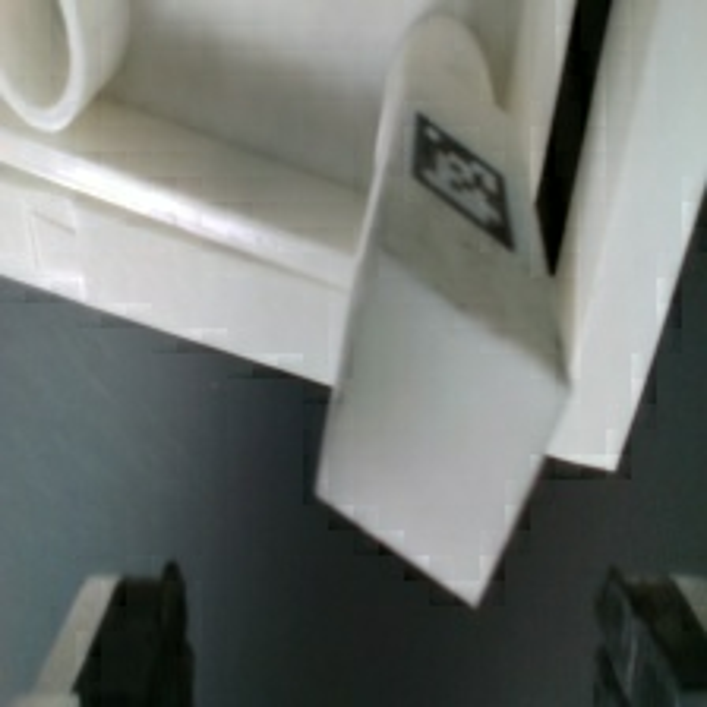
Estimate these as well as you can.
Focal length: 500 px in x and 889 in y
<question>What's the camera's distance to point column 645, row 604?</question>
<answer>The camera is separated from point column 645, row 604 by 7.7 cm.</answer>
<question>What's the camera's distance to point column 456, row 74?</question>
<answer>The camera is separated from point column 456, row 74 by 12.8 cm.</answer>
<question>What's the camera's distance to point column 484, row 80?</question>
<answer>The camera is separated from point column 484, row 80 by 13.3 cm.</answer>
